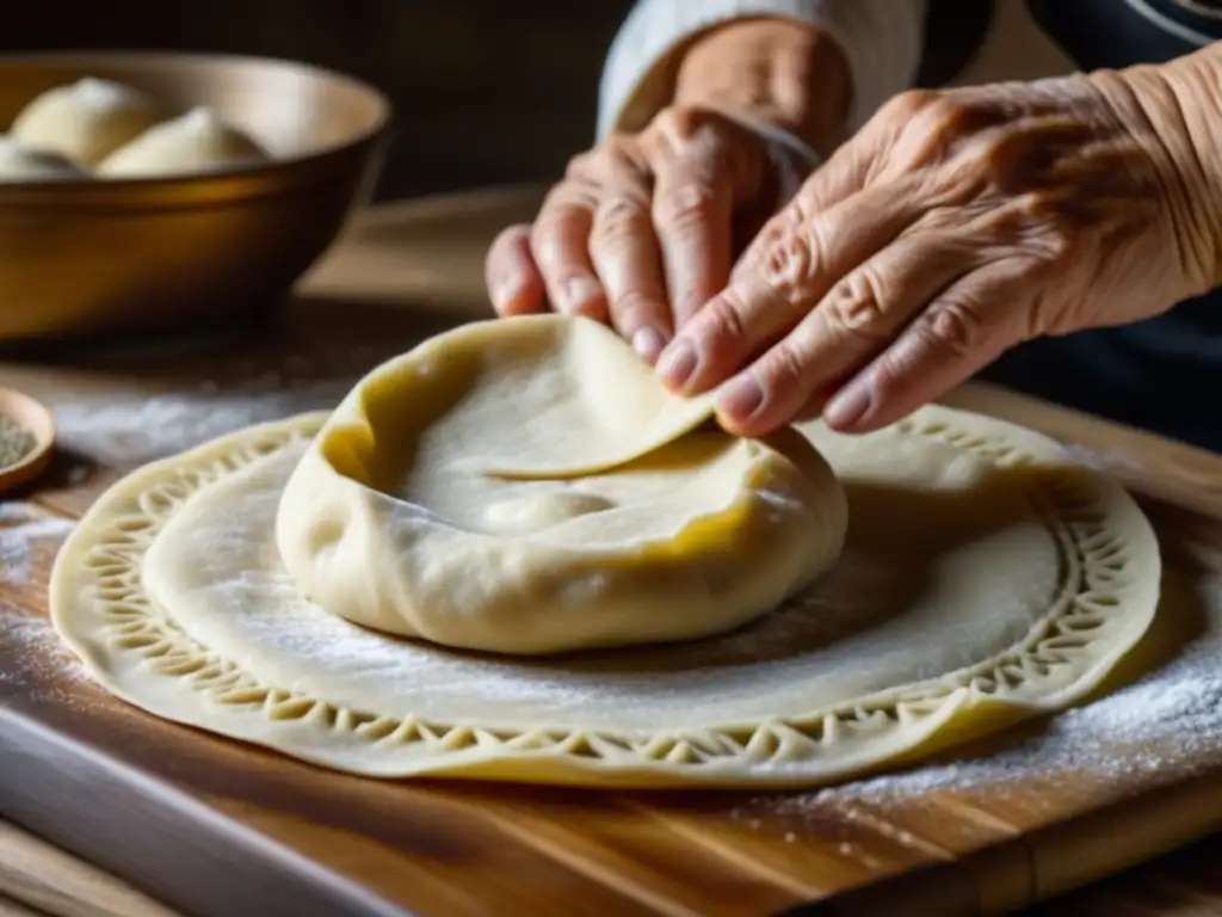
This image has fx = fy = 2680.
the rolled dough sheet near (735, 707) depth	69 centimeters.
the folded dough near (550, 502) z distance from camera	76 centimeters.
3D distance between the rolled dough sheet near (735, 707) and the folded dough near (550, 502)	10 centimeters.
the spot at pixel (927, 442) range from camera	85 centimeters.
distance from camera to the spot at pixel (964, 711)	68 centimeters.
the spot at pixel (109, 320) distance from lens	95 centimeters.
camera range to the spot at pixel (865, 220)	80 centimeters.
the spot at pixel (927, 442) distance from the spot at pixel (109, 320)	30 centimeters.
